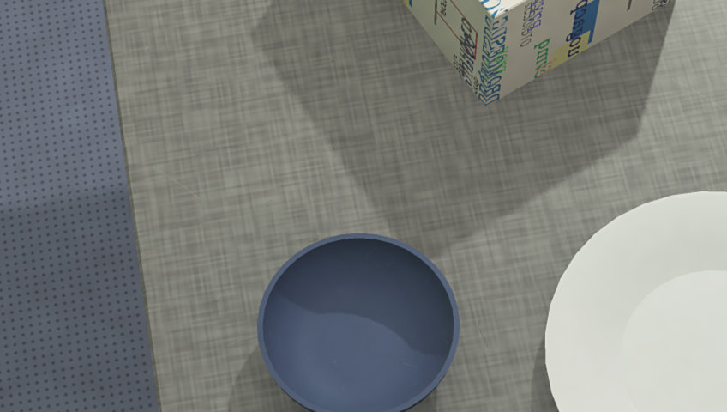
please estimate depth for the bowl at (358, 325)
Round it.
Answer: approximately 93 cm
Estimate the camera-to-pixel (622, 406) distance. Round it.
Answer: approximately 91 cm
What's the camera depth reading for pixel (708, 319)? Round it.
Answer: approximately 93 cm
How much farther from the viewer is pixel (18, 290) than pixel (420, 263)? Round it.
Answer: approximately 99 cm
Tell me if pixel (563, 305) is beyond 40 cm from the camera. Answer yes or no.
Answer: yes
